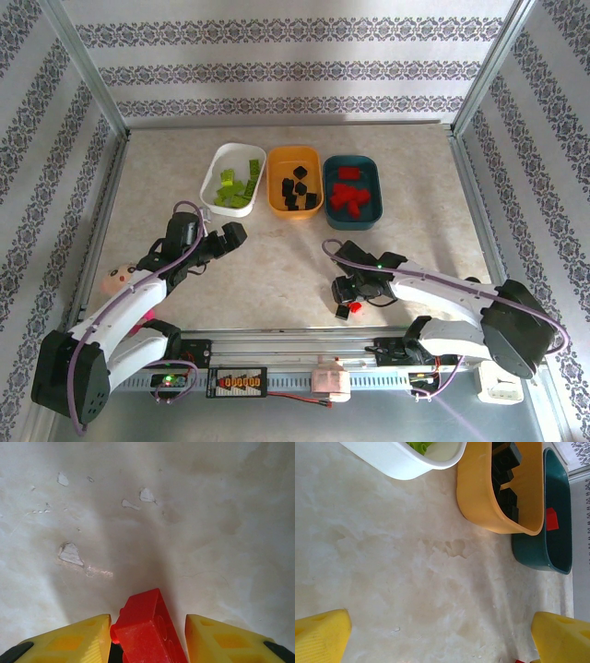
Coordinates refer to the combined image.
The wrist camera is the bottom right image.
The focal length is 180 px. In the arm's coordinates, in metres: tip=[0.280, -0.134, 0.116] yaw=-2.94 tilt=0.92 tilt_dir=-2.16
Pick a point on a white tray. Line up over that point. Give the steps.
White tray: at (401, 462)
Going straight down, the gripper lands at: (365, 601)
Gap right in the picture ≈ 0.006 m
Gap up in the picture ≈ 0.120 m
Picture right, in the arm's axes = (cos(yaw), sin(yaw)) = (cos(-2.94), sin(-2.94)) = (-0.980, -0.200)
Picture up, in the arm's axes = (-sin(yaw), cos(yaw)) = (0.200, -0.980)
Move = gap right × picture right + gap up × picture up = 0.006 × (-0.980, -0.200) + 0.120 × (0.200, -0.980) = (0.018, -0.119) m
New position = tip + move = (0.280, -0.134) + (0.018, -0.119) = (0.298, -0.253) m
Length of the move = √(0.018² + (-0.119)²) = 0.120 m
Lined up before the move (within 0.02 m)? 0.120 ≥ 0.02, so no
